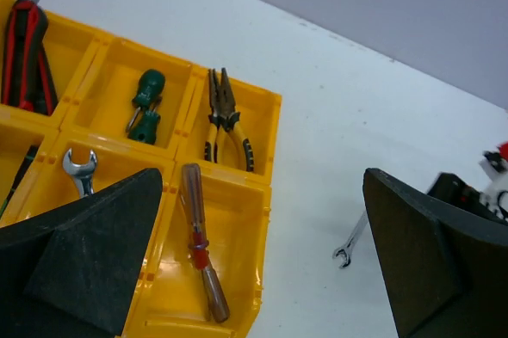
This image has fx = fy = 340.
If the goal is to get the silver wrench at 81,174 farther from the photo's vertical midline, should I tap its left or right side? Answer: right
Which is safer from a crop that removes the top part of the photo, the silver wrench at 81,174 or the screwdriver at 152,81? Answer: the silver wrench
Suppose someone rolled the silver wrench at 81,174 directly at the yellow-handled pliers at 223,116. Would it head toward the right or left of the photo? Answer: right
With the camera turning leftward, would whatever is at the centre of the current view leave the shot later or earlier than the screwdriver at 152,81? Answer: earlier
